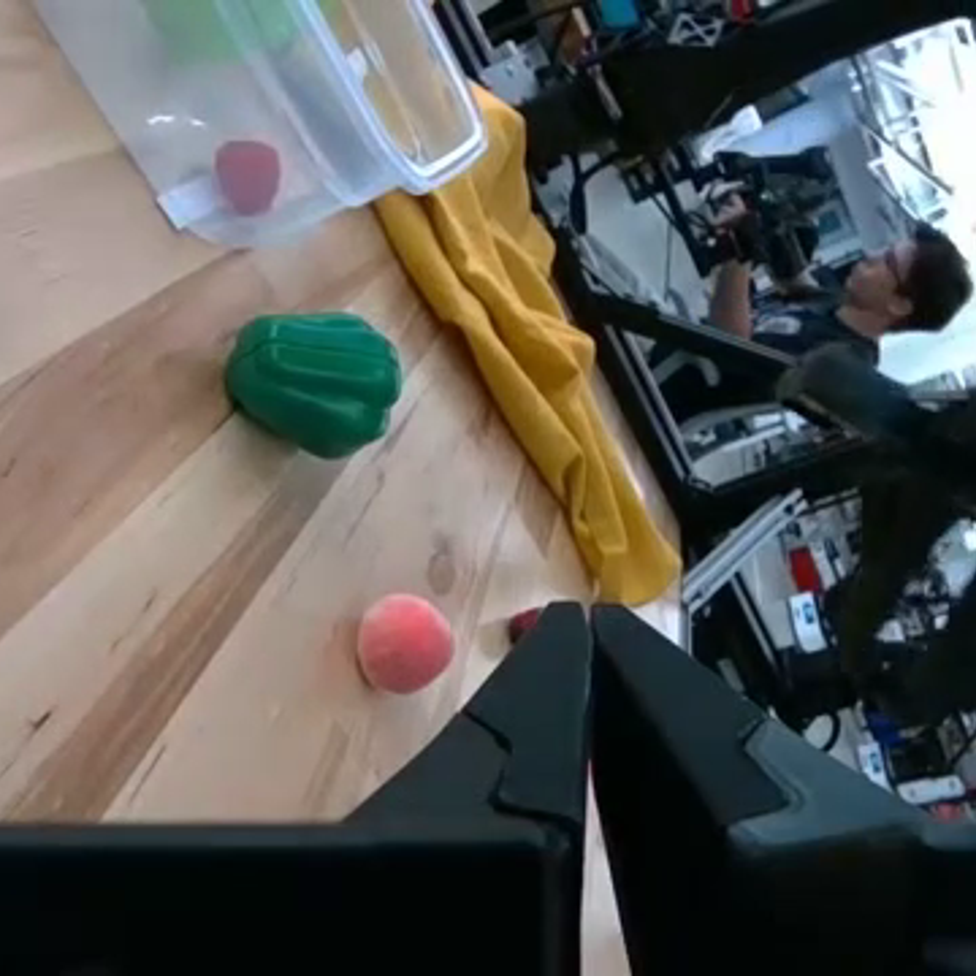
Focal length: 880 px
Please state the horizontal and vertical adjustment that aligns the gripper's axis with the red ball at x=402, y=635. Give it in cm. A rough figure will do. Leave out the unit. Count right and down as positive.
-5, 9
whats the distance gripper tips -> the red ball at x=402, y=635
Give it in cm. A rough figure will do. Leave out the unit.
20
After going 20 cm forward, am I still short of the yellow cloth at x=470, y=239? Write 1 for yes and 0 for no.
1
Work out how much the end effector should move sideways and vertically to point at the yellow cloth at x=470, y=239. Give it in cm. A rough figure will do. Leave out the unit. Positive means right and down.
-4, -2
